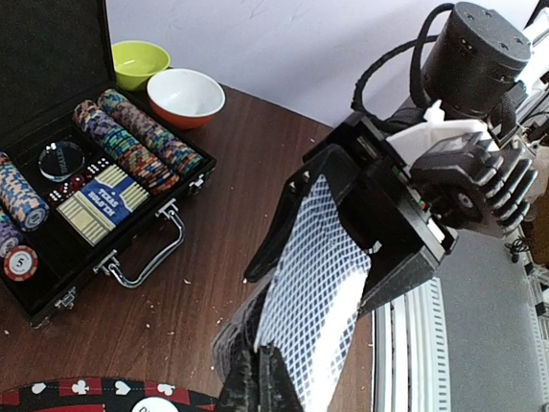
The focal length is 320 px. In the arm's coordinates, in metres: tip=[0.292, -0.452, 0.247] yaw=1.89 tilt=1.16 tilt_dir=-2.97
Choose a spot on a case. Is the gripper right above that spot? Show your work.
Case: at (27, 43)
Where the gripper would land: (184, 398)
Error right in the picture ≈ -0.270 m
Error up in the picture ≈ 0.310 m
Picture right, in the arm's axes = (cos(yaw), sin(yaw)) = (cos(1.89), sin(1.89)) = (-0.314, 0.949)
Picture up, in the arm's axes = (-sin(yaw), cos(yaw)) = (-0.949, -0.314)
Move = error right * picture right + error up * picture up = -0.270 * (-0.314, 0.949) + 0.310 * (-0.949, -0.314) = (-0.209, -0.354) m
Target = tip + move = (0.292, -0.452) + (-0.209, -0.354) = (0.083, -0.806) m
Length of the move = sqrt((-0.209)^2 + (-0.354)^2) = 0.411 m
Lined up (within 0.02 m)? 0.411 >= 0.02, so no
